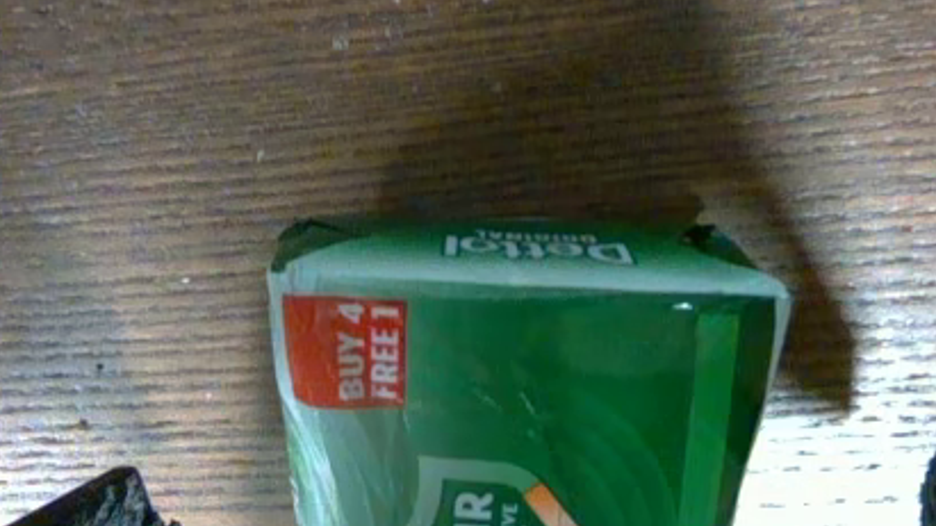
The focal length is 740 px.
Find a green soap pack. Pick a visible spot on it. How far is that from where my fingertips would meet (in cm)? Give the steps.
Where the fingertips would meet: at (503, 510), depth ≈ 9.5 cm
Green soap pack: at (524, 363), depth ≈ 7.5 cm
Ahead = object depth − fingertip depth = 7.5 − 9.5 = -2.0 cm
Right of the fingertips ≈ 0.2 cm
Down from the fingertips ≈ -2.2 cm
Distance = √(ahead² + right² + down²) = √((-2.0)² + 0.2² + (-2.2)²) = 3.0 cm
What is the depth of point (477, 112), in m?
0.096
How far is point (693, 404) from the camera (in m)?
0.077
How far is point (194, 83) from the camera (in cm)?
9.5
